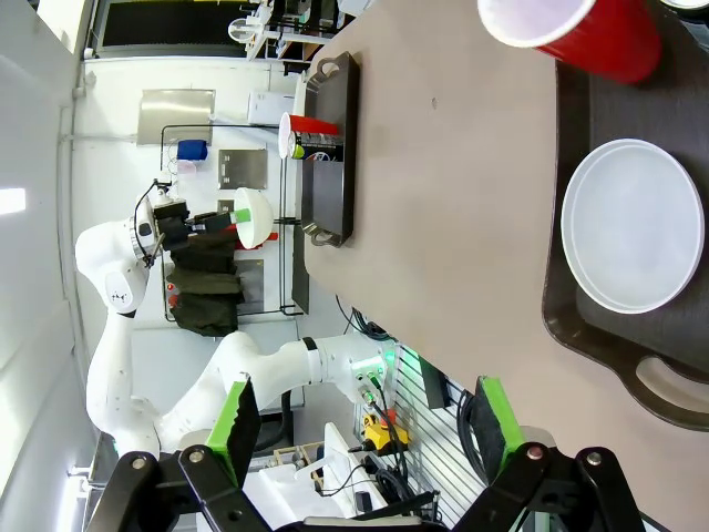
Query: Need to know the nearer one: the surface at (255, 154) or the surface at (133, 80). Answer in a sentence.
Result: The nearer one is the surface at (133, 80).
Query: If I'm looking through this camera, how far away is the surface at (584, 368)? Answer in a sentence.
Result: The surface at (584, 368) sits about 31 cm away.
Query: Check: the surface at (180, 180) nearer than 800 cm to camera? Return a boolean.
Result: True
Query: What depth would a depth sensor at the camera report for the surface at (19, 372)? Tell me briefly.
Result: About 204 cm from the camera.
